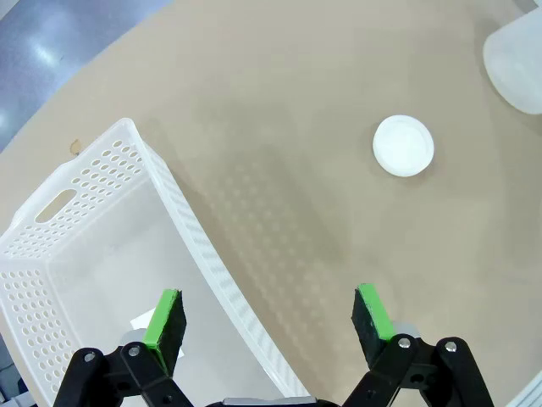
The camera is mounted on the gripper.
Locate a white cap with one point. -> <405, 146>
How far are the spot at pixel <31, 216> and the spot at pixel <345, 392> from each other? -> approx. 31.6 cm
